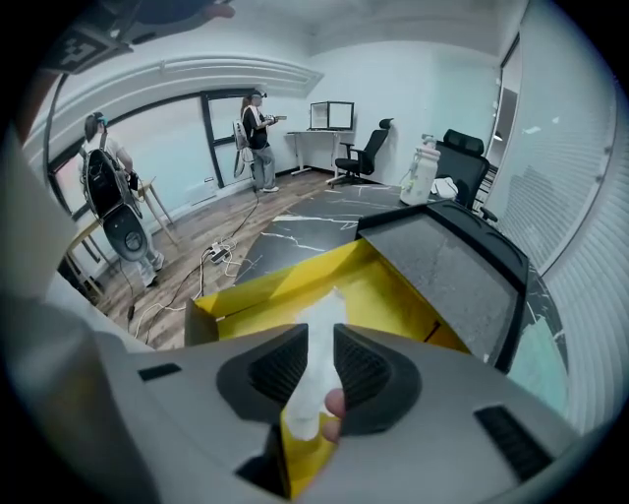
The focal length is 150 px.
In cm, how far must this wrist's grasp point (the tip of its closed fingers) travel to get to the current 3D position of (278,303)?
7.7

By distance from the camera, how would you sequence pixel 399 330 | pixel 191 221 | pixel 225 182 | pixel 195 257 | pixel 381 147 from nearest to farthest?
pixel 399 330, pixel 195 257, pixel 191 221, pixel 381 147, pixel 225 182

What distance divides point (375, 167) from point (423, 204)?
2.635 m

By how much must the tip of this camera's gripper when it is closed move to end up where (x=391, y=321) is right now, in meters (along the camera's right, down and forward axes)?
(0.091, 0.028, 0.042)

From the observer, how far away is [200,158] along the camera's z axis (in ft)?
6.125

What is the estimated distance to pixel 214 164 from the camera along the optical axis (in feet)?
6.820

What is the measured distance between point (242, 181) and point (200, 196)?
2.903ft

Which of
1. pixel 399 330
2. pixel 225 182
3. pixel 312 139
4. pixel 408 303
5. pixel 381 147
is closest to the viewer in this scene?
pixel 399 330

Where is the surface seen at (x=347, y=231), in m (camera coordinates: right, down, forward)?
(0.058, -0.036, 0.287)

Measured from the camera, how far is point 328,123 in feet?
6.699

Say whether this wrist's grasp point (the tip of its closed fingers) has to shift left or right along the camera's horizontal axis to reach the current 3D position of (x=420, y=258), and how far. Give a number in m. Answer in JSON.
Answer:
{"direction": "right", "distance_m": 0.121}

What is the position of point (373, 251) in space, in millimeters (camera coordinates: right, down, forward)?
(81, 2, 207)

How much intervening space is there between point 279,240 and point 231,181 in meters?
3.012

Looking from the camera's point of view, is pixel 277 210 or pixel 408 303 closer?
pixel 408 303

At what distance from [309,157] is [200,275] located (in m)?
3.181

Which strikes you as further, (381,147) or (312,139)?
(312,139)

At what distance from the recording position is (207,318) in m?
0.136

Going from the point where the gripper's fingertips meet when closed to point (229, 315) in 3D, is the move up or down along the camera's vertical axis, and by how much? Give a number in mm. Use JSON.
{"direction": "down", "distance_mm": 28}

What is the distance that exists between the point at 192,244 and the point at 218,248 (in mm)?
499

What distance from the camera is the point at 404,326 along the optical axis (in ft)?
0.468

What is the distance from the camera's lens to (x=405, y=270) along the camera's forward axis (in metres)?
0.134

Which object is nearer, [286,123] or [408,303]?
[408,303]

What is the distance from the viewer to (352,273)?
0.201 meters

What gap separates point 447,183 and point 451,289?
4.123ft

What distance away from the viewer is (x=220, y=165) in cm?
217.6

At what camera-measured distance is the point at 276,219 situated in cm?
32.4

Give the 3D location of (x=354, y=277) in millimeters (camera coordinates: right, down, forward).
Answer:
(49, 37, 196)
